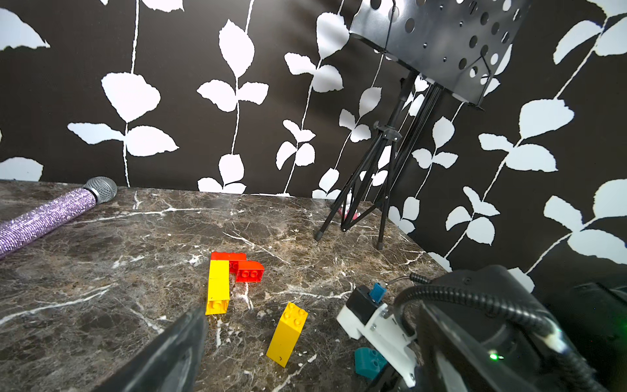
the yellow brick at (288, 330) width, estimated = 0.032 m
